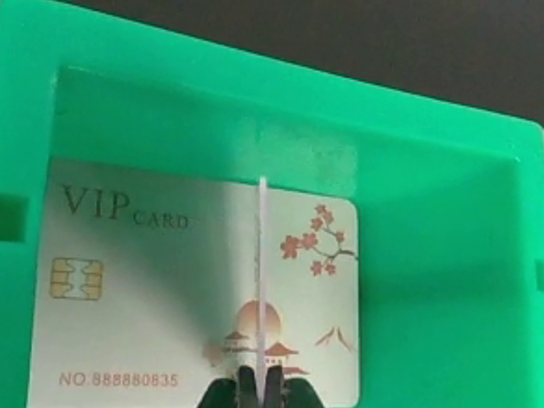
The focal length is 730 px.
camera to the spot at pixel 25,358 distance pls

3.9 inches

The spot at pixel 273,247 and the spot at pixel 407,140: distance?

2.0 inches

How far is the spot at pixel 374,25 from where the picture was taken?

9.9 inches

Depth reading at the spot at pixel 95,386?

6.2 inches

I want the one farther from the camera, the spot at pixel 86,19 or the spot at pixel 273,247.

The spot at pixel 273,247

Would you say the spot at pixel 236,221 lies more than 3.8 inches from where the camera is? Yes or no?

Yes

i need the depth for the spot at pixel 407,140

5.8 inches

